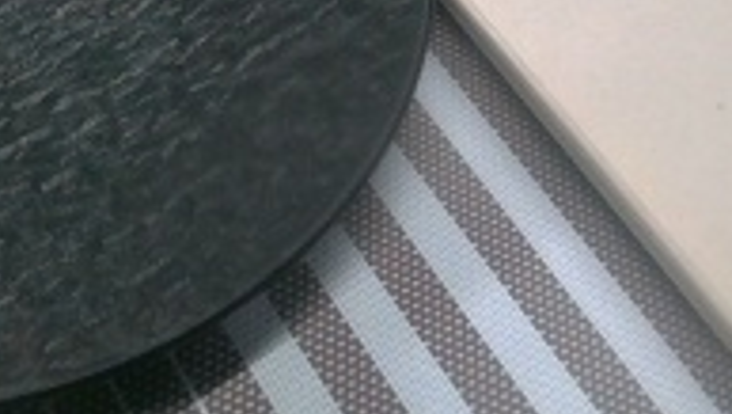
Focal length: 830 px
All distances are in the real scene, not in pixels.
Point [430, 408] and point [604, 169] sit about 0.07 m from each other.
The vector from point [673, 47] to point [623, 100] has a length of 0.02 m.
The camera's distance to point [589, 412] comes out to 0.18 m.
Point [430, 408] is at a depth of 0.17 m.
